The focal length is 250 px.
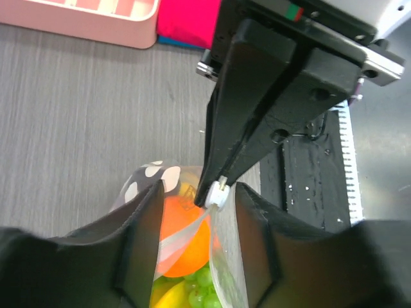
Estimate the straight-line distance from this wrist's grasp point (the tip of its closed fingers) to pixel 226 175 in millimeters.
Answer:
17

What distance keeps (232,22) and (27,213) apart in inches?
15.98

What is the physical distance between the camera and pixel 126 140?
0.41m

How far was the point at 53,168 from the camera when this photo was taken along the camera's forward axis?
38.6cm

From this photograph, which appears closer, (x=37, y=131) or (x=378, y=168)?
(x=37, y=131)

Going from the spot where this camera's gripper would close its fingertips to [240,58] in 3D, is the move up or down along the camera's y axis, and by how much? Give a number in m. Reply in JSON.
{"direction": "up", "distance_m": 0.057}

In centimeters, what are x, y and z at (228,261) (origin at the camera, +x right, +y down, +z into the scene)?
(3.4, 15.9, 38.0)

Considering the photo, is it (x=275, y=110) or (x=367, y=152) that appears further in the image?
(x=367, y=152)

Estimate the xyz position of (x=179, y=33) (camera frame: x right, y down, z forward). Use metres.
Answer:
(-0.044, -0.203, 0.419)

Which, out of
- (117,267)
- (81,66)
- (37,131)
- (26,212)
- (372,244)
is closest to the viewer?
(372,244)

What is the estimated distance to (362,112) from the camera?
45.5 cm

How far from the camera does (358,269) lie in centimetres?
3.9

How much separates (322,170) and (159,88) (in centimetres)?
31.0

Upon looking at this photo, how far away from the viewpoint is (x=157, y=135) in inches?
16.21

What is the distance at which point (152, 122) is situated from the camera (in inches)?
16.35

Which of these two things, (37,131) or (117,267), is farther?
(37,131)

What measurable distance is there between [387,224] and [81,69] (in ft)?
1.58

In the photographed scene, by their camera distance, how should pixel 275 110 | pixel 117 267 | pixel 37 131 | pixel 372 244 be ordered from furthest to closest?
pixel 37 131 → pixel 275 110 → pixel 117 267 → pixel 372 244

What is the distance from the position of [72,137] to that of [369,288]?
1.427 feet

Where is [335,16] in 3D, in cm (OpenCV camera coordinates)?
(5.0, -5.4, 9.6)

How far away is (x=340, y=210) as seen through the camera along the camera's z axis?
40.9cm

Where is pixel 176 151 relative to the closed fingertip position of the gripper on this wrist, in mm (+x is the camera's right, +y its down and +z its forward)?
(-45, -24, 259)

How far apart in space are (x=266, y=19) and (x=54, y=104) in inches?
16.33

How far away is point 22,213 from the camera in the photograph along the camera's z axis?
36.8cm

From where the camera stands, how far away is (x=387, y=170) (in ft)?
1.43

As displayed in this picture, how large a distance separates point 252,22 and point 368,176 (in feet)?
1.43

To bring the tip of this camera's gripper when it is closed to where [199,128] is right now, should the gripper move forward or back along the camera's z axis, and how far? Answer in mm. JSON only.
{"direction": "forward", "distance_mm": 271}
